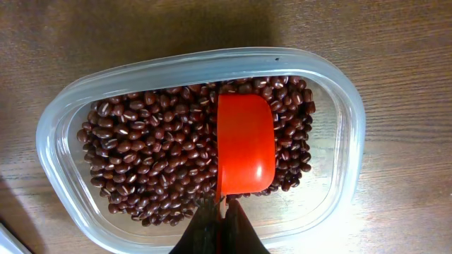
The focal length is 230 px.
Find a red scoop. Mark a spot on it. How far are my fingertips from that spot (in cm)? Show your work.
Where the fingertips would meet: pixel (223, 210), depth ≈ 9.5 cm
Red scoop: pixel (245, 144), depth ≈ 11.3 cm
Forward = object depth − fingertip depth = 11.3 − 9.5 = 1.8 cm
Right of the fingertips ≈ 1.1 cm
Down from the fingertips ≈ -2.6 cm
Distance = √(forward² + right² + down²) = √(1.8² + 1.1² + (-2.6)²) = 3.3 cm
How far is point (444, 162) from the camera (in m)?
0.209
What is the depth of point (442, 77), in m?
0.175
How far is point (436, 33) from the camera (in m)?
0.161
